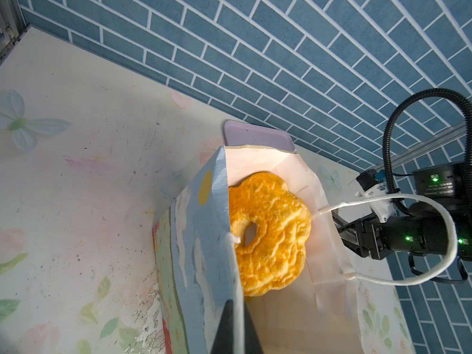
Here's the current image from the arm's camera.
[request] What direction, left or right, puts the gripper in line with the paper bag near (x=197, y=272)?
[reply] Left
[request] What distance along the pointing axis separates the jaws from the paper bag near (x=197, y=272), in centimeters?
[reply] 5.6 centimeters
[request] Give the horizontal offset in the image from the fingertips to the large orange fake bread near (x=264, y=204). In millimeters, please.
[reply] Right 33 millimeters
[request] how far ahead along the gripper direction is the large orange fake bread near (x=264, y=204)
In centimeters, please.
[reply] 12.1 centimeters
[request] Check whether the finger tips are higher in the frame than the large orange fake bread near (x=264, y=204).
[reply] No
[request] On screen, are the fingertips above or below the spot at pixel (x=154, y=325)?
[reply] Above
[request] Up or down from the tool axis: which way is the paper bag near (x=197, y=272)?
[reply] Down
